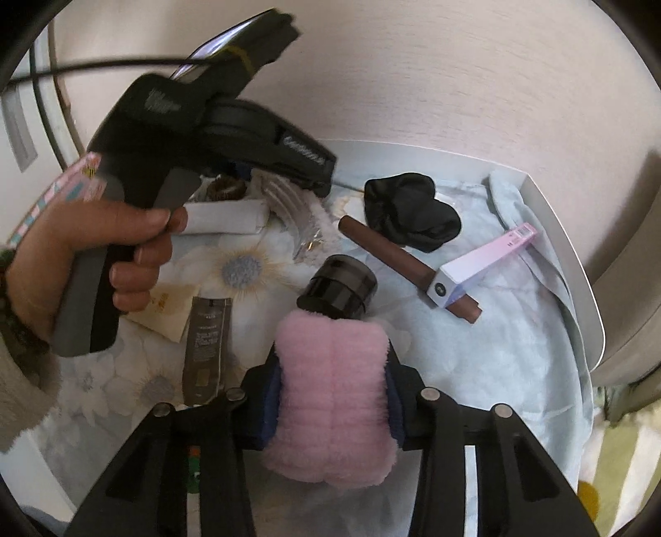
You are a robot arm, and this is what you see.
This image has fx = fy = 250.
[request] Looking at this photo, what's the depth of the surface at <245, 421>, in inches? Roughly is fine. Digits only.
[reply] 3
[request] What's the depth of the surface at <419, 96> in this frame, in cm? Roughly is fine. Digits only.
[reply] 17
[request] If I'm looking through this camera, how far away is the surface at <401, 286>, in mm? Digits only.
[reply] 157
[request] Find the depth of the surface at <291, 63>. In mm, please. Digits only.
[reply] 165
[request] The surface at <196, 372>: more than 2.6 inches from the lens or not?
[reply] yes
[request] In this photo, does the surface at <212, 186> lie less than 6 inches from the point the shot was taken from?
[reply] no
